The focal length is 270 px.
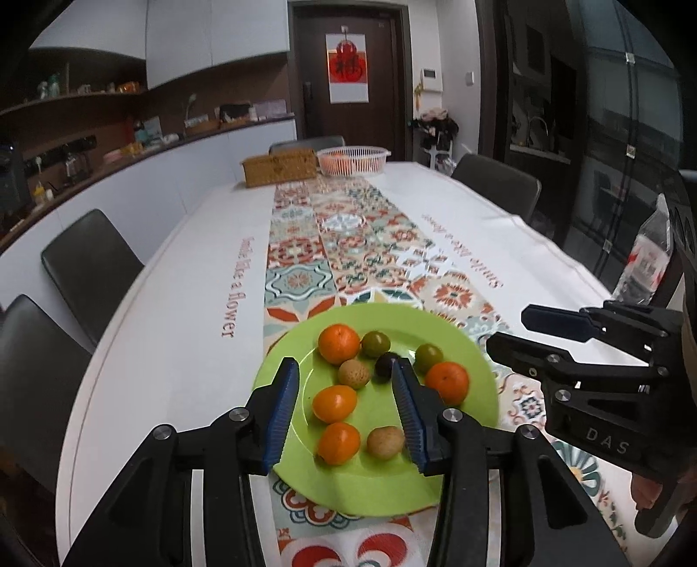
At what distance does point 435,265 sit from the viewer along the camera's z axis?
1.310 ft

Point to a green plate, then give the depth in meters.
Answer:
(392, 488), 0.154 meters

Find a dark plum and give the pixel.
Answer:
[387, 365]

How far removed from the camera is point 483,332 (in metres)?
0.285

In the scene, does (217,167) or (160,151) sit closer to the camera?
(160,151)

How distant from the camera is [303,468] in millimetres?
168

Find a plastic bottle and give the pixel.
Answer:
[649, 266]

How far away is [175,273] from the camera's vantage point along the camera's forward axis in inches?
16.97

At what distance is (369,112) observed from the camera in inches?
75.25

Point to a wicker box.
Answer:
[279,168]

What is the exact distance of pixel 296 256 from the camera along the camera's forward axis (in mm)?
440

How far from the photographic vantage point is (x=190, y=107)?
139.7 cm

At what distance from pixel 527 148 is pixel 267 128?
2.014 m

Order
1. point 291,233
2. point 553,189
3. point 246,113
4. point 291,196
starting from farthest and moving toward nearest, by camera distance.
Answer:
point 553,189 > point 246,113 > point 291,196 > point 291,233

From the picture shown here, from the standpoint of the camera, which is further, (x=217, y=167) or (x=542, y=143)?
(x=542, y=143)

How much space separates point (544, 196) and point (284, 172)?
228.6cm

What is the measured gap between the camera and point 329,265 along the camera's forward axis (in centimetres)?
41.0

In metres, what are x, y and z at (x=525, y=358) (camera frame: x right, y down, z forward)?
(0.091, 0.032, 0.111)

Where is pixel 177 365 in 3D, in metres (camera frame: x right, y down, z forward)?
(-0.201, 0.082, 0.266)

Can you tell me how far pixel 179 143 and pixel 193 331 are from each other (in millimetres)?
1778

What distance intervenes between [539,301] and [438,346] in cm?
20.5
